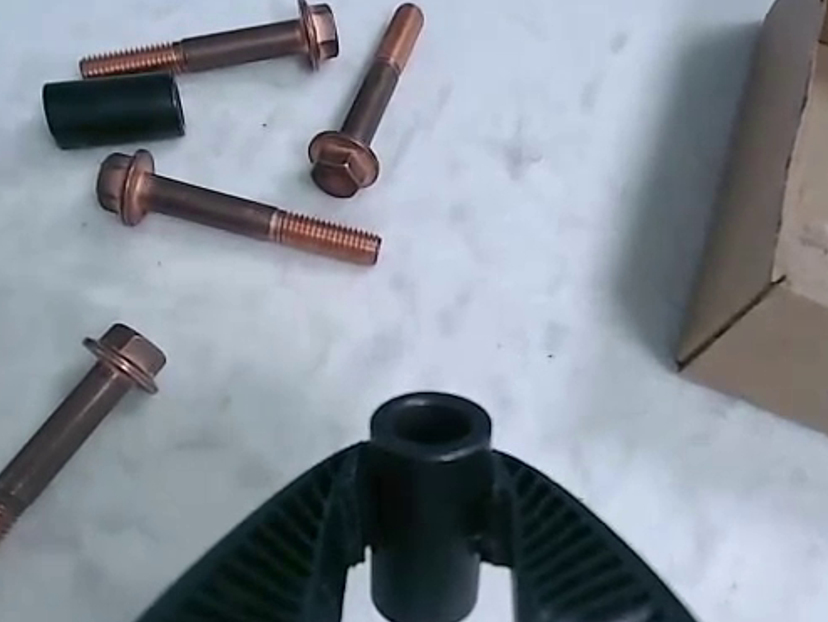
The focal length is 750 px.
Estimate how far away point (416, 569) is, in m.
0.128
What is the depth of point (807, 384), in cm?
18.1
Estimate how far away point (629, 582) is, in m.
0.097
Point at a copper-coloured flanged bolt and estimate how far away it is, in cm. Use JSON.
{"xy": [36, 473], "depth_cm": 16.6}
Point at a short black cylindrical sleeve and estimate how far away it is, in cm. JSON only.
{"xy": [429, 530], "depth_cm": 12.3}
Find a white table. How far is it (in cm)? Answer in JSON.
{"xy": [545, 295], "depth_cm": 20.7}
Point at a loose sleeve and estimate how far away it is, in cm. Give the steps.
Pixel: (113, 111)
Edge pixels: (45, 117), (180, 104)
Apparent span = sqrt((180 - 45)^2 + (117 - 104)^2) = 136 px
Physical span ≈ 3.4 cm
Depth = focal length * physical span / apparent span = 750 * 3.4 / 136 = 18.8 cm
